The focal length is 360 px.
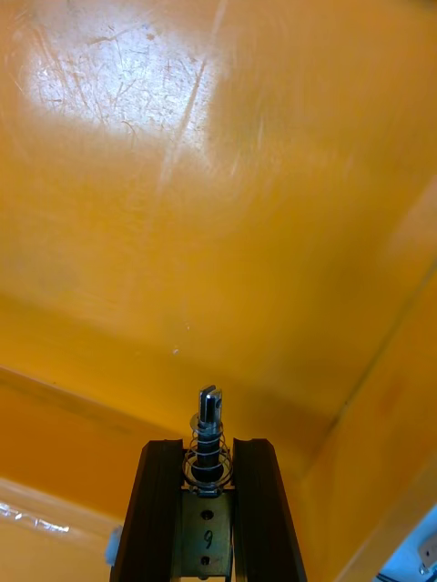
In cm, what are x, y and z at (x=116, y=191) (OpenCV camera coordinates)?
(-4.9, -4.8, 19.0)

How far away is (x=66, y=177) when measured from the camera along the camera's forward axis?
0.623 ft

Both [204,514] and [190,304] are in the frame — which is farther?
[190,304]

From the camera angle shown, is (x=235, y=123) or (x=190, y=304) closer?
(x=235, y=123)

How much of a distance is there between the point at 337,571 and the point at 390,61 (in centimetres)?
24.9

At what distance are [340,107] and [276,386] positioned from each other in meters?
0.157

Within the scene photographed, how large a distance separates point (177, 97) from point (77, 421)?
0.642ft

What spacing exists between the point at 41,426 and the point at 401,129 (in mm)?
252

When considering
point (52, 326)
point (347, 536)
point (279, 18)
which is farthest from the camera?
point (52, 326)

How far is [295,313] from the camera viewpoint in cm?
20.4

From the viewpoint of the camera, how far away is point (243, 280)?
201 mm

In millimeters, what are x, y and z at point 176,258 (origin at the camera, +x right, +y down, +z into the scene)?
(-19, -13, 199)

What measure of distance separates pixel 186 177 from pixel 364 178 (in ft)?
0.297

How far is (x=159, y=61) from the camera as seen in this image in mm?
170

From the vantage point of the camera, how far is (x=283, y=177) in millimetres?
182

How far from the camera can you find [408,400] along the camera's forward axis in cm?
17.8

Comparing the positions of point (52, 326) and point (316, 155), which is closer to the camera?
point (316, 155)

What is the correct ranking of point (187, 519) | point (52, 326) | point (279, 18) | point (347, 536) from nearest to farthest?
point (187, 519) < point (279, 18) < point (347, 536) < point (52, 326)

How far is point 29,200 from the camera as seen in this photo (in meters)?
0.195

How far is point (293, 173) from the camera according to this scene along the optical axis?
0.181 meters

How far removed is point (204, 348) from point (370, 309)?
0.321 ft

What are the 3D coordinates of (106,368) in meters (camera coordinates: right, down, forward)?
(-0.065, 0.055, 0.226)

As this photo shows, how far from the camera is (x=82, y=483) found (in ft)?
0.616
